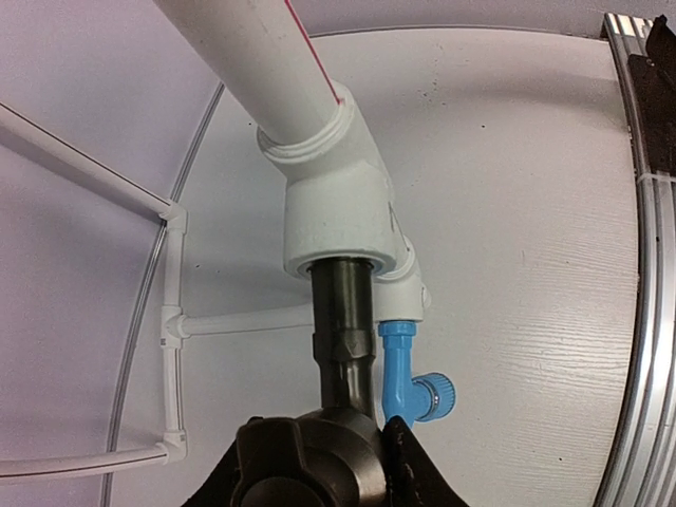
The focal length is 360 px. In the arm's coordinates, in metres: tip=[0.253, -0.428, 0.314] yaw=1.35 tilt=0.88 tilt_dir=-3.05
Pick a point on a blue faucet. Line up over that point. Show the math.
Blue faucet: pixel (424, 398)
Spot straight below the gripper: (330, 429)
Gap right in the image ≈ 0.008 m
Gap up in the image ≈ 0.000 m
Image right, in the arm's axes = (cos(yaw), sin(yaw)) = (cos(1.35), sin(1.35)) = (0.219, 0.976)
Image up, in the arm's axes = (-sin(yaw), cos(yaw)) = (-0.976, 0.219)
Move = gap right × image right + gap up × image up = 0.008 × (0.219, 0.976) + 0.000 × (-0.976, 0.219) = (0.002, 0.008) m
Target = tip + move = (0.253, -0.428) + (0.002, 0.008) = (0.255, -0.420) m
Distance to move = √(0.002² + 0.008²) = 0.008 m
Already lined up (within 0.02 m)? 0.008 < 0.02, so yes
